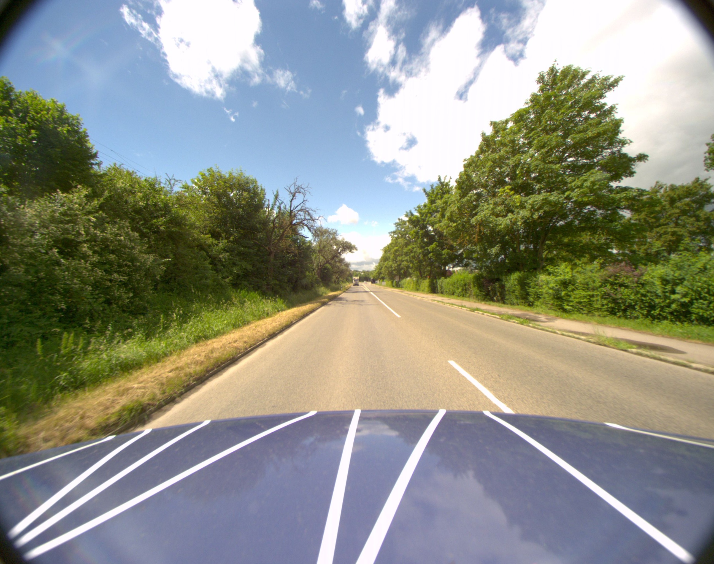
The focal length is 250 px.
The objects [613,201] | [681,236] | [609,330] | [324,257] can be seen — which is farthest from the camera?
[324,257]

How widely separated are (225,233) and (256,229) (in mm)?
1954

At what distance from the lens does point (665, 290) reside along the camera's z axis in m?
7.74

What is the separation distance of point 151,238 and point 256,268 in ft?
25.6

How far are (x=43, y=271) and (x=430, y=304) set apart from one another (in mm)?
18111

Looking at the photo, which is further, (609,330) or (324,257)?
(324,257)

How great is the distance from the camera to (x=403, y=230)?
45533 millimetres

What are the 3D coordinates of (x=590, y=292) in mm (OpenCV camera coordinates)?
(9717, 311, 10499)

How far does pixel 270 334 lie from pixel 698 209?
37.9 m

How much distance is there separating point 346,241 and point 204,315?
102 feet

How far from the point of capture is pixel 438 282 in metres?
30.7

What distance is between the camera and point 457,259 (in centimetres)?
3329

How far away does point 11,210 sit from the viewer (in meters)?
5.69

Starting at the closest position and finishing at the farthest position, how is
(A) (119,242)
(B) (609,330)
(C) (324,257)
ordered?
(A) (119,242)
(B) (609,330)
(C) (324,257)

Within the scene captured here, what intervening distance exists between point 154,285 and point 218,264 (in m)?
5.33

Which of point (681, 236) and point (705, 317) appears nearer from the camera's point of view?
point (705, 317)

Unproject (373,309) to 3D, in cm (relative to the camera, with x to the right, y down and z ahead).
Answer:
(88, 147, 1466)

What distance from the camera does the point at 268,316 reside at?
12.0 meters

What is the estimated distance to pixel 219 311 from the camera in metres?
10.7

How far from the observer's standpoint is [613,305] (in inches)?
370

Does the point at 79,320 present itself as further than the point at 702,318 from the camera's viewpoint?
No

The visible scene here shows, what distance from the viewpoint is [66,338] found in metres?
5.35

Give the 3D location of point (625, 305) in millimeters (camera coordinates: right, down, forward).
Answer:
(9568, 734, 8976)
